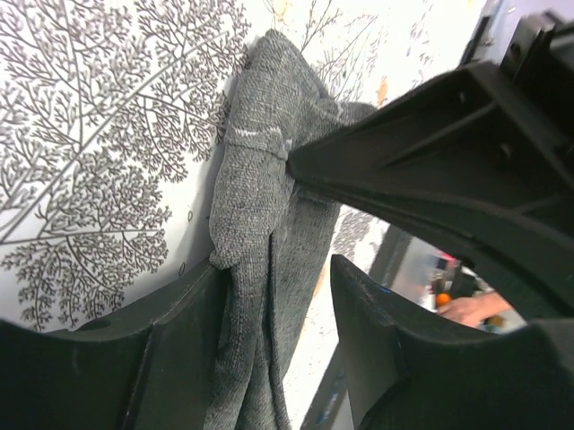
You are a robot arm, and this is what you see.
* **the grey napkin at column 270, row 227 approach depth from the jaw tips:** 0.5 cm
